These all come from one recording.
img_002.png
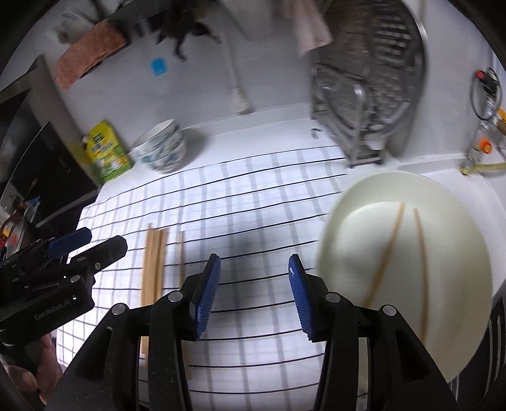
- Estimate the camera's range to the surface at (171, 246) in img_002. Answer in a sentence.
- It's 11.9 inches away.
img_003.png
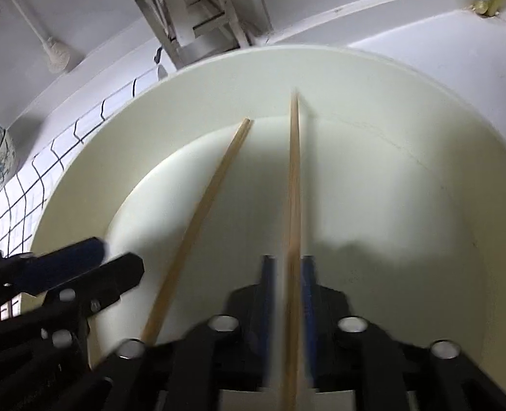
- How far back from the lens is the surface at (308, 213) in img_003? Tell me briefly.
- 6.6 inches, roughly.
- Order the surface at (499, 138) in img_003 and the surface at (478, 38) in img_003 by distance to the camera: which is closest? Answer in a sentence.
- I'd say the surface at (499, 138) in img_003.
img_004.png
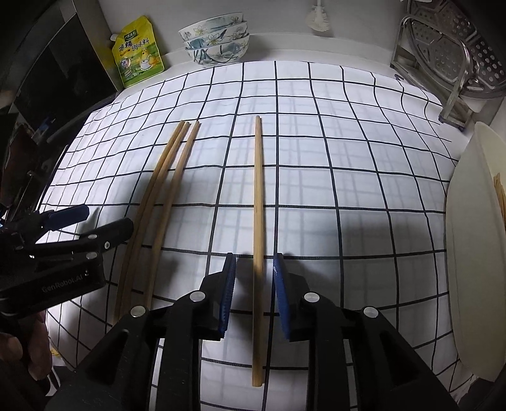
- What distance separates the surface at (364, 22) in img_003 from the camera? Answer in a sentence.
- The depth is 9.6 inches.
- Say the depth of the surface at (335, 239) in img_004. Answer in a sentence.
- The surface at (335, 239) in img_004 sits about 5.1 inches away.
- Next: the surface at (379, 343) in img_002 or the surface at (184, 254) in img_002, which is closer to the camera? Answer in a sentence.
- I'd say the surface at (379, 343) in img_002.
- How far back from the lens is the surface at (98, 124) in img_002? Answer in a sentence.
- It's roughly 14.6 inches from the lens.
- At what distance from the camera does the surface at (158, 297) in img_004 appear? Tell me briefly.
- Close to 4.9 inches.
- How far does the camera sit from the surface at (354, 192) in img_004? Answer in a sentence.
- The surface at (354, 192) in img_004 sits about 5.6 inches away.
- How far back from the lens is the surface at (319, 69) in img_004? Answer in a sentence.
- The depth is 7.8 inches.
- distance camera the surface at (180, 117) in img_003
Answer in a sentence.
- I'd say 8.1 inches.
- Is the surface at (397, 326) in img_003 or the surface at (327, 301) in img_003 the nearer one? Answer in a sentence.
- The closer one is the surface at (327, 301) in img_003.
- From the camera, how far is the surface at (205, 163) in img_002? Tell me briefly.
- About 16.3 inches from the camera.
